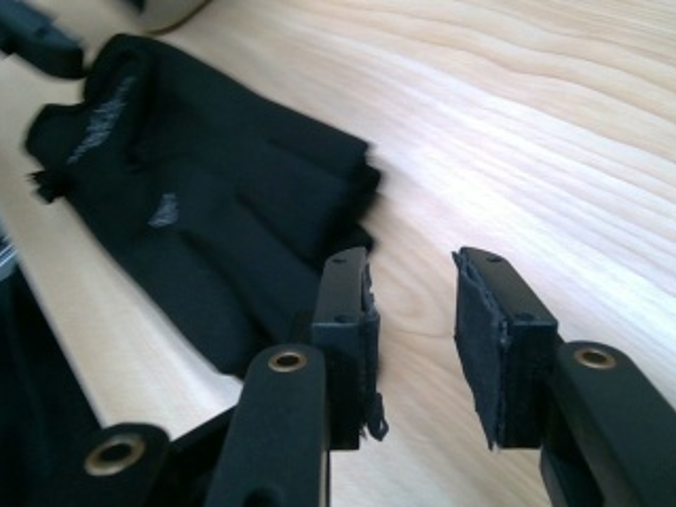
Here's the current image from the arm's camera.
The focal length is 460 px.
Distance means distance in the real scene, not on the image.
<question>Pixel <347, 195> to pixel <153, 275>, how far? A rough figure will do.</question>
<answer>84 mm</answer>
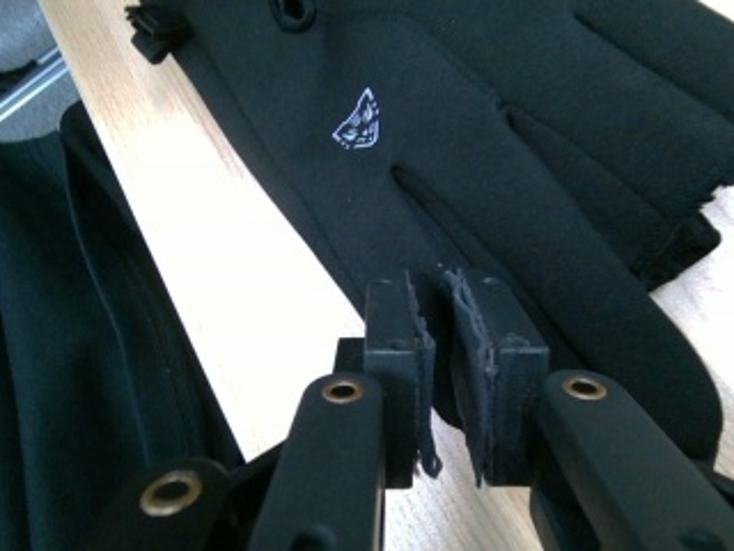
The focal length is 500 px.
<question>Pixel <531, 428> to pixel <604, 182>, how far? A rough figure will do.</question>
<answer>55 mm</answer>
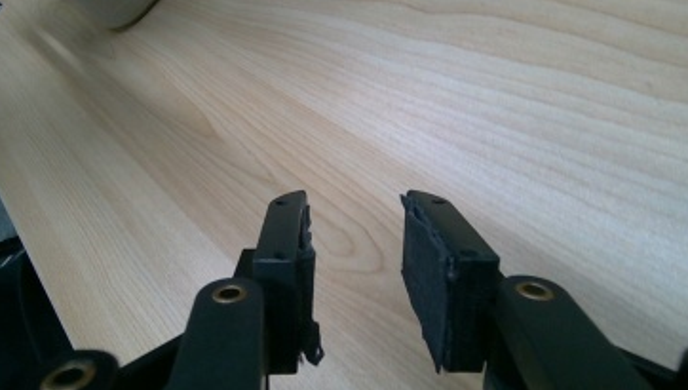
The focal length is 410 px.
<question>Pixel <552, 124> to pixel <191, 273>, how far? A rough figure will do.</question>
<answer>157 mm</answer>
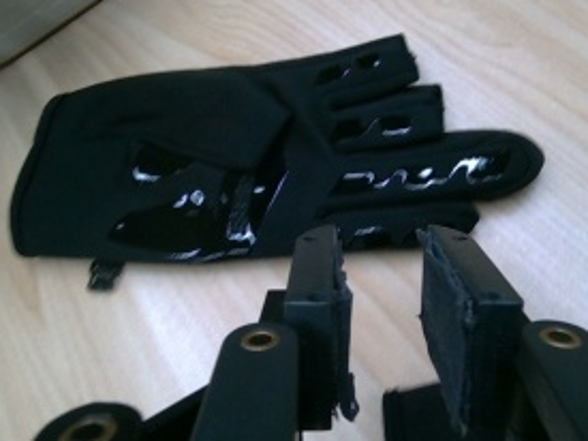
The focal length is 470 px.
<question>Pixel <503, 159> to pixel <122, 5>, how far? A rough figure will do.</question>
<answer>233 mm</answer>
